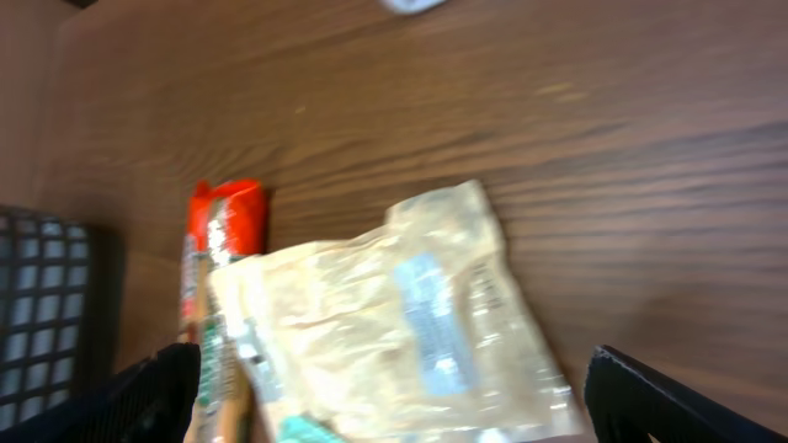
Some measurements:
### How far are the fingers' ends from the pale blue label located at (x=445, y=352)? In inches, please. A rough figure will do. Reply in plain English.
approx 5 in

